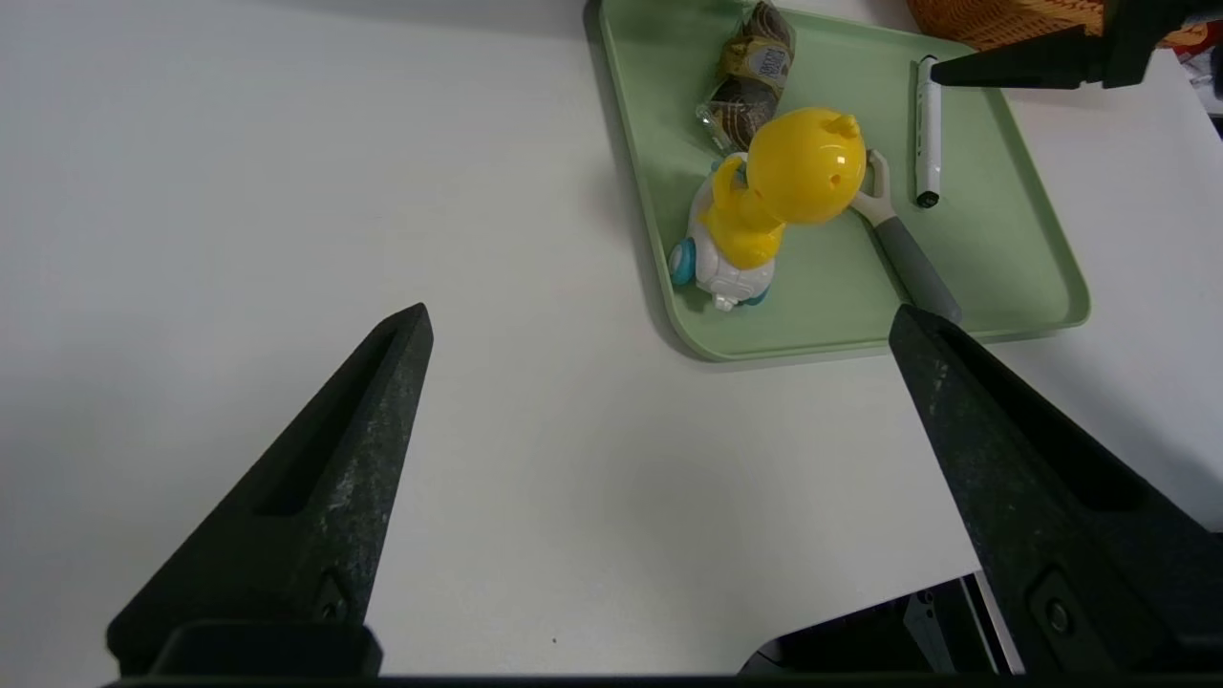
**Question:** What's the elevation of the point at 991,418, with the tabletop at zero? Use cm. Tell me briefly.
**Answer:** Its height is 22.6 cm.

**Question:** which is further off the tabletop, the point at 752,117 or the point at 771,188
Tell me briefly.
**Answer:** It's the point at 771,188.

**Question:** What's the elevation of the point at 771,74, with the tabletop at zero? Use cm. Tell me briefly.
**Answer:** It's 3.3 cm up.

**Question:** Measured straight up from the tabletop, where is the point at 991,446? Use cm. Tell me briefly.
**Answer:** It's 22.5 cm up.

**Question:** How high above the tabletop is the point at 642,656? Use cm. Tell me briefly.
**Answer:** It's 0.0 cm up.

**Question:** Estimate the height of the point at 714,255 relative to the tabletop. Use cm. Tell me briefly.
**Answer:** Its height is 3.8 cm.

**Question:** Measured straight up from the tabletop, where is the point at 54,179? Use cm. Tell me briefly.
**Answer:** Its height is 0.0 cm.

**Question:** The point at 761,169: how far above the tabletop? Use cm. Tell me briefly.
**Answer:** Its height is 9.1 cm.

